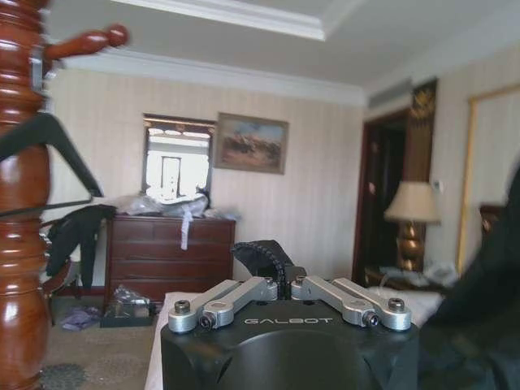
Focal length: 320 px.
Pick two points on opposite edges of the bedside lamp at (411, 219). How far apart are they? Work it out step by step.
Physical span ~ 75.1 cm
Endpoints: (402, 181), (423, 262)
Apparent span = sqrt((423 - 402)**2 + (262 - 181)**2) = 84 px
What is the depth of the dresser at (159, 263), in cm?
293.9
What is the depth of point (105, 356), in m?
2.16
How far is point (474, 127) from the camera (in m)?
2.41
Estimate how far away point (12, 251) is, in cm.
43.2
